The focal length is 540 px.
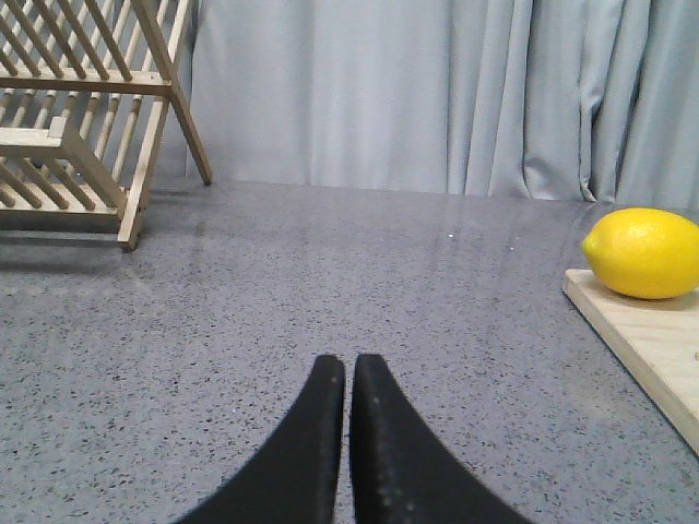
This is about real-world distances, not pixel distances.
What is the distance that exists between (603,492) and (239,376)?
0.188 metres

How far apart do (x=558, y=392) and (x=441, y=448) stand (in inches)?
10.04

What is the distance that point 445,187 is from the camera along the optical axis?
0.777m

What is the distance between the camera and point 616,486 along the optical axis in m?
0.239

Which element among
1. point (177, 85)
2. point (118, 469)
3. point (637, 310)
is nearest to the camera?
point (118, 469)

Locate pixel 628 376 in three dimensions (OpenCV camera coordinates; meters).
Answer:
(0.167, 0.081, 0.326)

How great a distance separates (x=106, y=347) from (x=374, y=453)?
29.4 cm

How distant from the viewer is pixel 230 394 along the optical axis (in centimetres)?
28.8

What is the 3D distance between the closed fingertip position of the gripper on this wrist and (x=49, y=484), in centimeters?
17.8

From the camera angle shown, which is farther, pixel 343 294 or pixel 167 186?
pixel 167 186

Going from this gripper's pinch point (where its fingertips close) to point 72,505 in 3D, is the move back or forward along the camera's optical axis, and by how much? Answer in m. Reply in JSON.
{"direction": "forward", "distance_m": 0.098}

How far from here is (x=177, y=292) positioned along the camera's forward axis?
1.341 feet

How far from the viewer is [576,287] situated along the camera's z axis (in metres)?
0.414

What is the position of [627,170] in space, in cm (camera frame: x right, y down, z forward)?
(38.4, -9.6, 75.2)

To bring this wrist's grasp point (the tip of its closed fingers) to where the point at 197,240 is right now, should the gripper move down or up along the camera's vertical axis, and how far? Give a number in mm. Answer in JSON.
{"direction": "up", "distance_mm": 33}

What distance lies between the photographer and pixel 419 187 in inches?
30.54

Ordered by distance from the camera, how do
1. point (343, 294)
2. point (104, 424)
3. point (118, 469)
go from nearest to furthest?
1. point (118, 469)
2. point (104, 424)
3. point (343, 294)

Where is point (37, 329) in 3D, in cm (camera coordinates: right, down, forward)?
(-19.9, 5.6, 34.6)

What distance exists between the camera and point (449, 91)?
0.742 m

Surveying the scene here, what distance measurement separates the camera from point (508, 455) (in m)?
0.254

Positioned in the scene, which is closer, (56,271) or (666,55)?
(56,271)

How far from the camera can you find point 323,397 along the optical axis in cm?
9.2

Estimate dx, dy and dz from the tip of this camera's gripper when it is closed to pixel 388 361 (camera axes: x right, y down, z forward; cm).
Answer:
(2.4, 4.1, 21.0)

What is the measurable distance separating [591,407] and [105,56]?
55.7 centimetres

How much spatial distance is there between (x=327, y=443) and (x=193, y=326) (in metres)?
0.298

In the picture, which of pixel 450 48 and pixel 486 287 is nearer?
pixel 486 287

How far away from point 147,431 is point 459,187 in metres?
0.600
